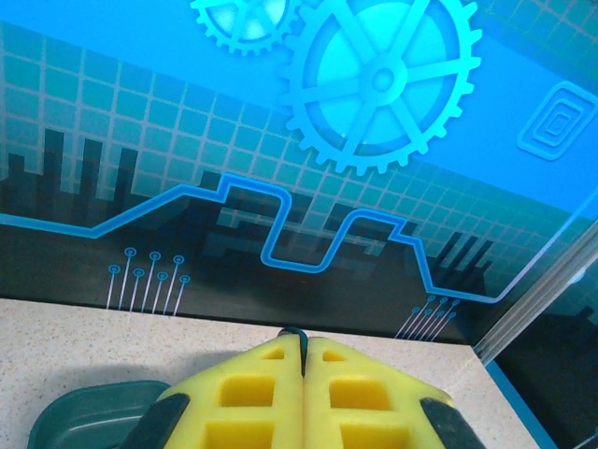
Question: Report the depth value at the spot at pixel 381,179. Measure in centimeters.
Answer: 58.9cm.

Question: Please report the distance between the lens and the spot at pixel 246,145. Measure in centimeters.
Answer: 50.8cm.

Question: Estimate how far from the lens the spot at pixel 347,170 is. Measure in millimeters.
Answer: 566mm.

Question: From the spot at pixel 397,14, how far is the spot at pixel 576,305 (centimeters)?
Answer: 72.7cm.

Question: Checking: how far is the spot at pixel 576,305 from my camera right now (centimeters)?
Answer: 77.9cm.

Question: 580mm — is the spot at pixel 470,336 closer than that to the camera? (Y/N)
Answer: N.

